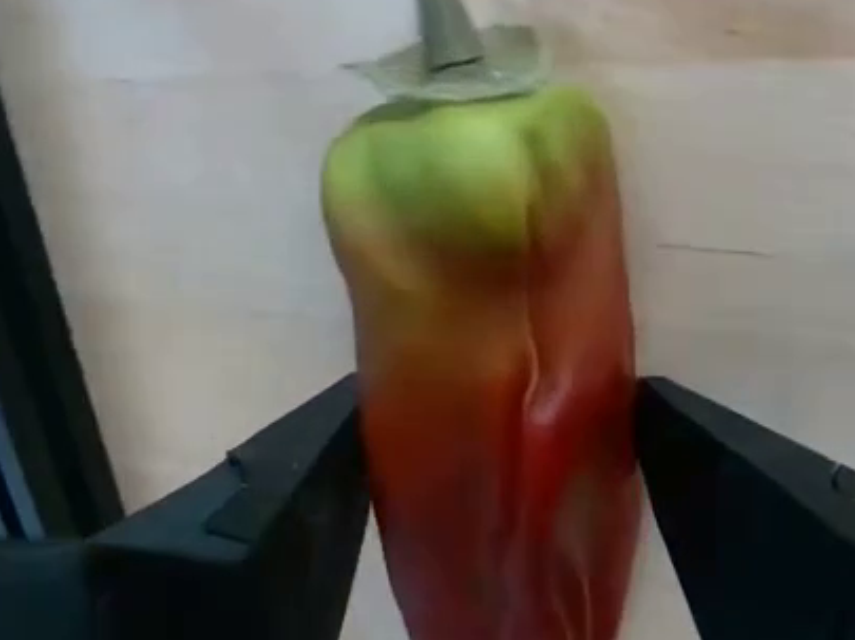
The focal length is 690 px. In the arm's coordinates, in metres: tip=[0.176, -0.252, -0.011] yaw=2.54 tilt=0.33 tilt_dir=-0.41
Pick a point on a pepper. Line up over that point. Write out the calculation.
Pepper: pixel (469, 182)
Where the gripper would land: (521, 406)
Gap right in the picture ≈ -0.003 m
Gap up in the picture ≈ 0.040 m
Picture right, in the arm's axes = (cos(yaw), sin(yaw)) = (cos(2.54), sin(2.54)) = (-0.824, 0.566)
Picture up, in the arm's axes = (-sin(yaw), cos(yaw)) = (-0.566, -0.824)
Move = gap right × picture right + gap up × picture up = -0.003 × (-0.824, 0.566) + 0.040 × (-0.566, -0.824) = (-0.020, -0.035) m
Goal = tip + move = (0.176, -0.252) + (-0.020, -0.035) = (0.156, -0.287) m
Distance to move = √((-0.020)² + (-0.035)²) = 0.040 m
Lined up before moving (within 0.02 m)? 0.040 ≥ 0.02, so no
